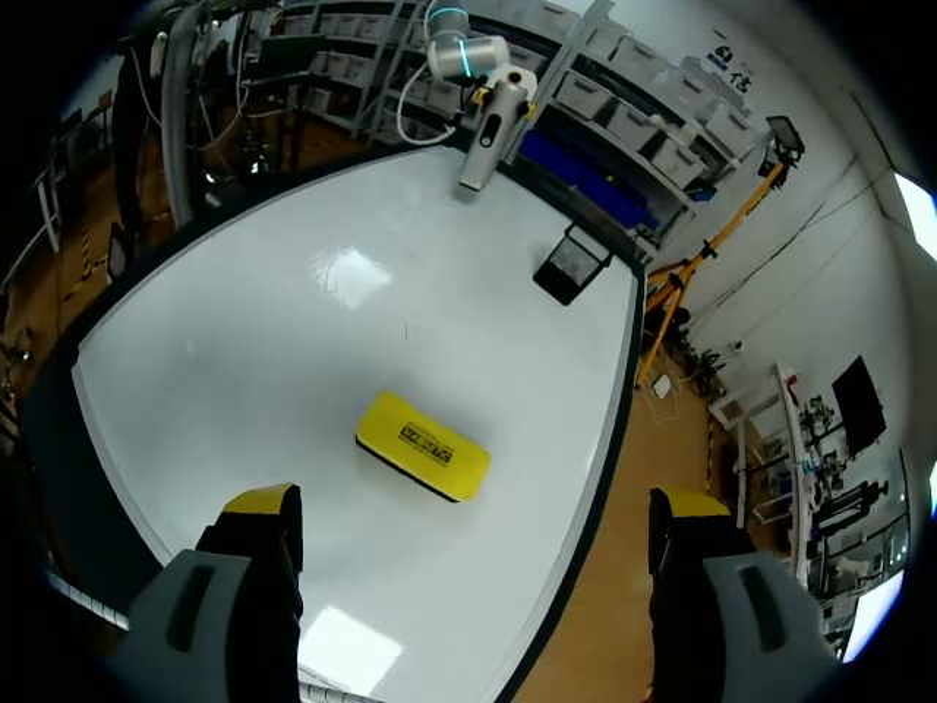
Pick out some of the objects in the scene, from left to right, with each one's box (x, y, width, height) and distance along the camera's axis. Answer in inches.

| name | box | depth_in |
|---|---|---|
| white workbench | [72, 148, 566, 555] | 9.3 |
| yellow whiteboard eraser | [356, 391, 134, 111] | 9.3 |
| grey storage bin | [426, 81, 34, 33] | 60.7 |
| blue storage bin | [518, 130, 72, 56] | 59.9 |
| blue storage bin | [578, 173, 82, 55] | 60.5 |
| grey storage bin | [608, 100, 49, 51] | 46.5 |
| yellow tripod stand | [635, 161, 151, 227] | 59.4 |
| grey storage bin | [652, 136, 52, 53] | 45.8 |

